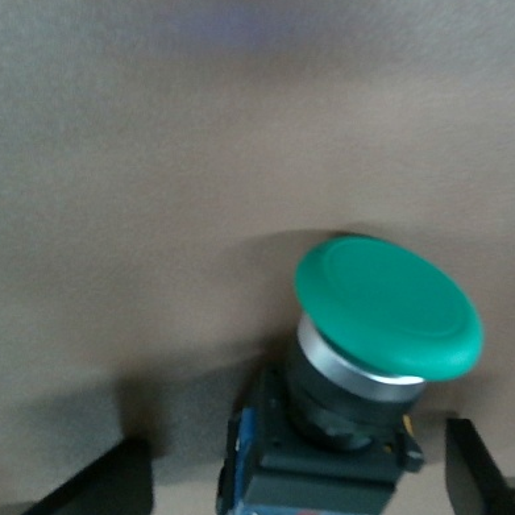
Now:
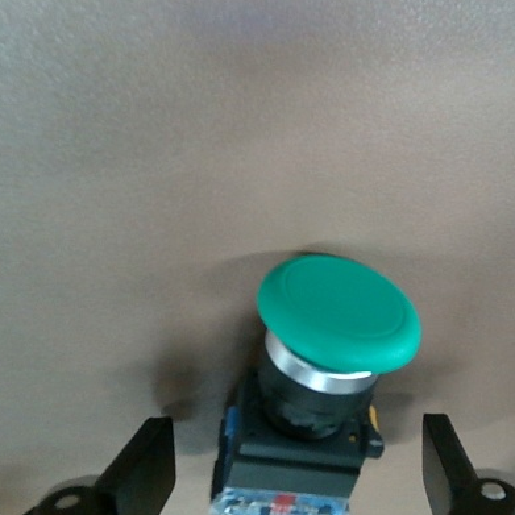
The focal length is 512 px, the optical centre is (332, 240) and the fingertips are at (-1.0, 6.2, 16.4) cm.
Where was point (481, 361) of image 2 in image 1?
out of view
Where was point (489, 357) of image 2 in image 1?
out of view
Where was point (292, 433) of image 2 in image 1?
[322, 443]
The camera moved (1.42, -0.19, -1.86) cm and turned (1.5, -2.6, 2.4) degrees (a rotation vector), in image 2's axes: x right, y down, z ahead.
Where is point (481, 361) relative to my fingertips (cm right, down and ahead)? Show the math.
Same point in image 1: out of view, so can't triangulate
Estimated depth ≈ 15.4 cm
Right of the camera = (x - centre x) × depth / focal length = (481 - 332) × 15.4 / 512 = 4.5 cm
Down from the camera = (y - centre y) × depth / focal length = (361 - 240) × 15.4 / 512 = 3.6 cm
From the fingertips = (right, down, depth) - fingertips = (4.5, 3.6, 15.4) - (-1.0, 6.2, 16.4) = (5.5, -2.6, -1.0) cm
Between the fingers? no
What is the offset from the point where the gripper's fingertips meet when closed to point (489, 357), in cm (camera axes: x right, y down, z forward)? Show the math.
Same point in image 1: out of view, so can't triangulate
Estimated depth ≈ 15.3 cm
Right of the camera = (x - centre x) × depth / focal length = (489 - 332) × 15.3 / 512 = 4.7 cm
Down from the camera = (y - centre y) × depth / focal length = (357 - 240) × 15.3 / 512 = 3.5 cm
From the fingertips = (right, down, depth) - fingertips = (4.7, 3.5, 15.3) - (-1.0, 6.2, 16.4) = (5.7, -2.7, -1.1) cm
Between the fingers? no
